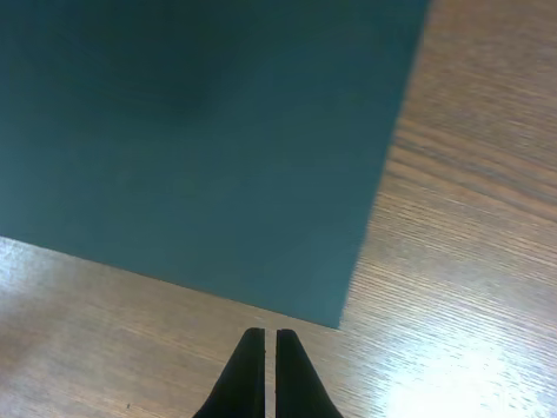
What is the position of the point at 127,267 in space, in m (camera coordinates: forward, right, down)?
(0.190, -0.076, 0.030)

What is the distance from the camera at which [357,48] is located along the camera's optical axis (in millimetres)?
164

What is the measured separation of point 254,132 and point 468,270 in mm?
176

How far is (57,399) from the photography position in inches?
12.04

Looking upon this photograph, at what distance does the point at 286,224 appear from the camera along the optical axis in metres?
0.179

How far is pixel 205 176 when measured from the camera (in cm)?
17.9

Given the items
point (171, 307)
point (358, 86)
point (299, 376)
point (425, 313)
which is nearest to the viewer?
point (299, 376)

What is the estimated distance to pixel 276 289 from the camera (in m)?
0.186

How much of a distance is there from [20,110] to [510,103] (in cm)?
27.6

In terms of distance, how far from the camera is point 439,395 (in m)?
0.270

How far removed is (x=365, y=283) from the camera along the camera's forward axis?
26.4 centimetres

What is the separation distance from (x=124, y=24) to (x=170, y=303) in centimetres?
19.1

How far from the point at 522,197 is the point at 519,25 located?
0.104 m

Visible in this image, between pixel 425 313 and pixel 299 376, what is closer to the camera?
pixel 299 376

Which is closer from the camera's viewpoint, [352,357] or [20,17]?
[20,17]

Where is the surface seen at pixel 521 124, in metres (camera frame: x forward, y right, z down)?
(0.239, 0.150, -0.053)

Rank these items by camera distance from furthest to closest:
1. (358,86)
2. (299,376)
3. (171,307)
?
(171,307) > (358,86) > (299,376)

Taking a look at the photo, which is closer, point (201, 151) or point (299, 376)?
point (299, 376)

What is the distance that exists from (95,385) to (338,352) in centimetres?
19.4

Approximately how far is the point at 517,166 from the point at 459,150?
3.7cm

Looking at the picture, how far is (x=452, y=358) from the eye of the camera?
26.5cm

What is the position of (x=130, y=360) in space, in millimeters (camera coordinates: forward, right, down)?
(293, -116, 118)

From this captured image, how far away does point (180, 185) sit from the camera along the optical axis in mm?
181
